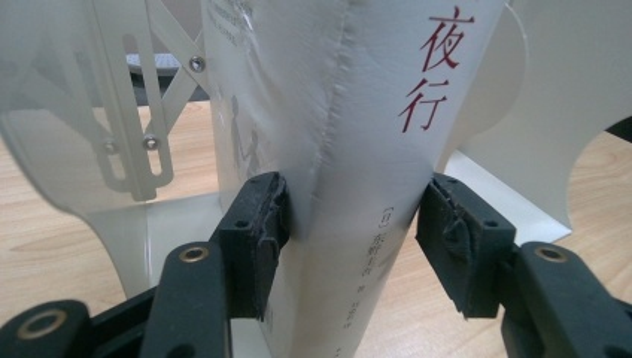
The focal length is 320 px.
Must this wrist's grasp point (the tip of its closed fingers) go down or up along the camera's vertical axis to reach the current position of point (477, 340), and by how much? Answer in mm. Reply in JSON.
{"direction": "down", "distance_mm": 85}

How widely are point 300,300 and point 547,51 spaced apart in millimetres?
288

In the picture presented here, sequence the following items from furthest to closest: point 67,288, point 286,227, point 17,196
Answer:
point 17,196
point 67,288
point 286,227

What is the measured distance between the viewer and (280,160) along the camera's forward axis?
9.1 centimetres

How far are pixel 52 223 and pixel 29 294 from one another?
0.06m

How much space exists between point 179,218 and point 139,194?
0.102 ft

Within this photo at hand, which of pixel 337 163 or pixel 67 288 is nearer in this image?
pixel 337 163

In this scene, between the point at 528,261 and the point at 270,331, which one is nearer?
the point at 528,261

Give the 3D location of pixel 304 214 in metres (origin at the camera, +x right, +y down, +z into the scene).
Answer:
(-0.003, 0.009, 0.083)

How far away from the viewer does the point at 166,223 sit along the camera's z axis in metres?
0.22

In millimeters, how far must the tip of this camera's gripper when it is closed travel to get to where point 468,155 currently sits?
271

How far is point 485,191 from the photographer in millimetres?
294

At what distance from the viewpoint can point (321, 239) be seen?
84mm

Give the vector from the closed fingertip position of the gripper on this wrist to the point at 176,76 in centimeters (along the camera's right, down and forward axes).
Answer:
(-9.5, -7.0, 8.4)

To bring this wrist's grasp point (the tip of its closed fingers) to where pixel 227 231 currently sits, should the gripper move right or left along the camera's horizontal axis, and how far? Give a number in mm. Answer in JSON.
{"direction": "left", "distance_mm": 29}

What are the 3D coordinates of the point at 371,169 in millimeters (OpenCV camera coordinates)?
(13, -2, 74)

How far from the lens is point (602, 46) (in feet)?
0.75

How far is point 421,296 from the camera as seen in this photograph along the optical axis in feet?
0.66

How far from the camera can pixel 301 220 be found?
0.08m

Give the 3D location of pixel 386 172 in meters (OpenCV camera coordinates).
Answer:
(0.016, -0.002, 0.075)

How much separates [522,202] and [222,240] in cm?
29.7

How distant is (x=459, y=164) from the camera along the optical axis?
0.33 m

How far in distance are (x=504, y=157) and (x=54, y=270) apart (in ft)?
1.17

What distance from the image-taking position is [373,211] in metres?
0.08

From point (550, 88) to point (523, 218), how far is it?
10.8 cm

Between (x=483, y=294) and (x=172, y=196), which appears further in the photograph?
(x=172, y=196)

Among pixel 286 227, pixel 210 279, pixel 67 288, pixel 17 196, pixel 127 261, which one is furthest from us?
pixel 17 196
